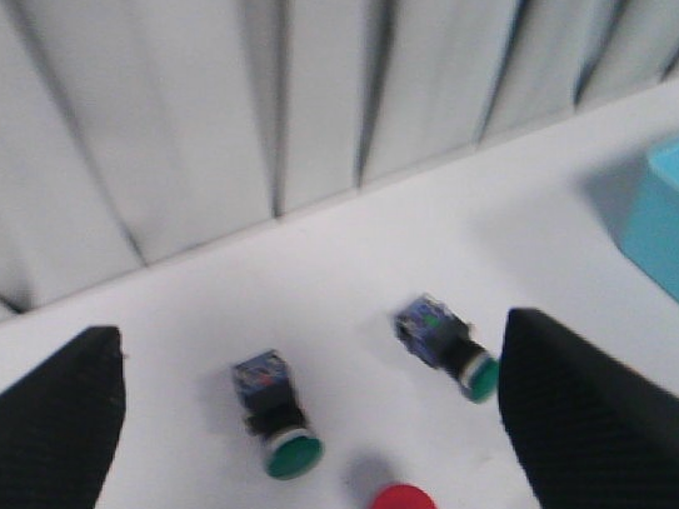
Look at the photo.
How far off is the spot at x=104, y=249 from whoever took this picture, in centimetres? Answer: That's 46.3 cm.
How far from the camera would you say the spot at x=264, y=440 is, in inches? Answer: The camera is 16.2 in from the spot at x=264, y=440.
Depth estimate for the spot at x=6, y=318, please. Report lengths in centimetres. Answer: 48.1 cm, roughly.
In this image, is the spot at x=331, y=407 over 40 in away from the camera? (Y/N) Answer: N
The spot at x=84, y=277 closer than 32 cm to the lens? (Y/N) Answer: N
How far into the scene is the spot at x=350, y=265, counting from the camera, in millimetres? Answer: Approximately 537 mm.
